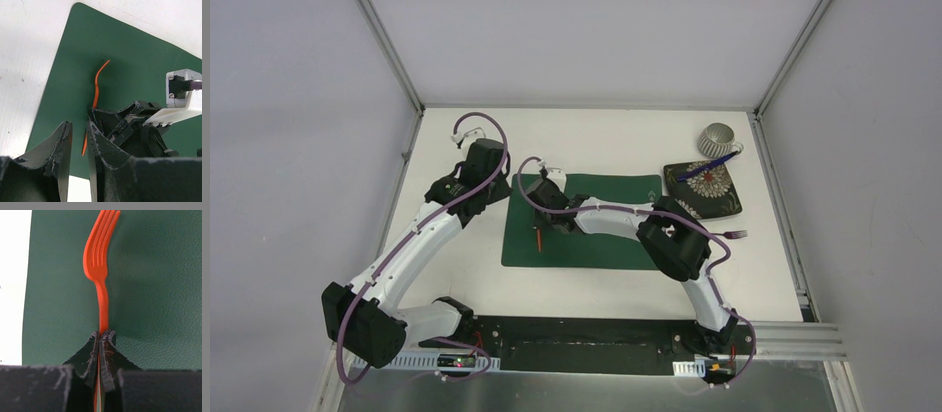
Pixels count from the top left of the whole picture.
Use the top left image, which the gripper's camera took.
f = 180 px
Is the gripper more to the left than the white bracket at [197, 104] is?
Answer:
Yep.
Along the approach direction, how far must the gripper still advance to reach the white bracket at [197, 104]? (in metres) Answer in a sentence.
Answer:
To be level with the white bracket at [197, 104], the gripper must still advance 0.035 m.
